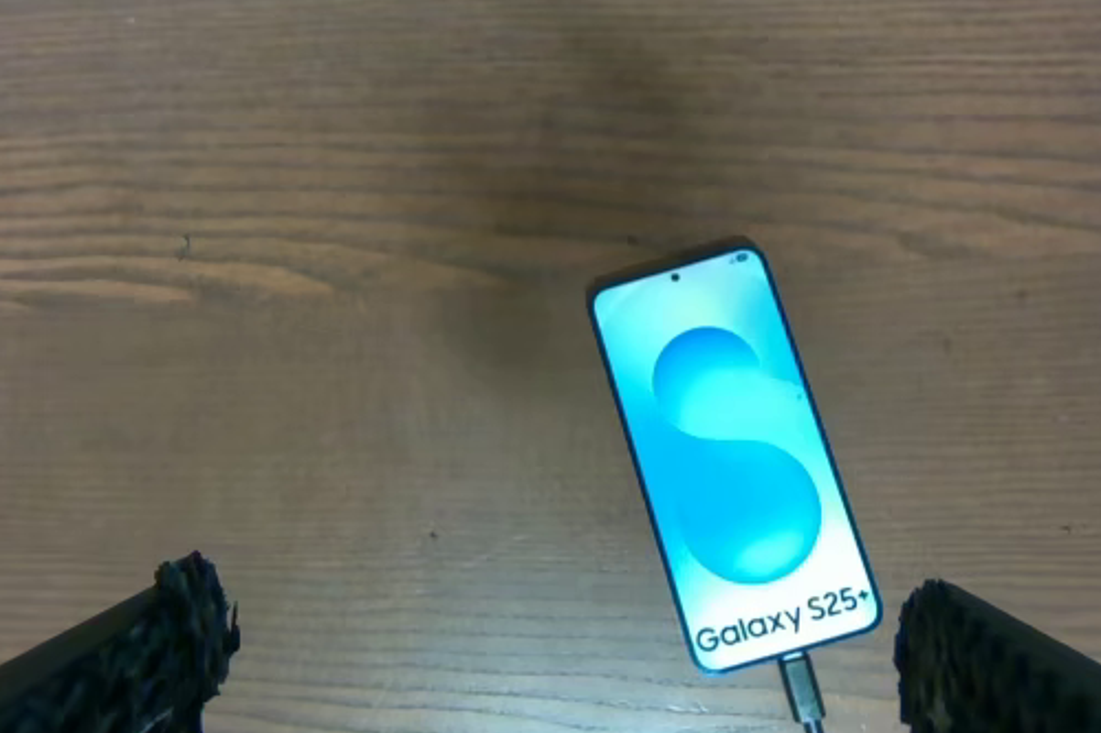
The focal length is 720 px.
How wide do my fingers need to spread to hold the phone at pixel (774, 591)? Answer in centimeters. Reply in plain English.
The span of the phone at pixel (774, 591) from edge to edge is 7.4 centimeters.

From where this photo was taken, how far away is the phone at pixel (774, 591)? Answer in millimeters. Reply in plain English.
The estimated depth of the phone at pixel (774, 591) from the camera is 273 millimeters.

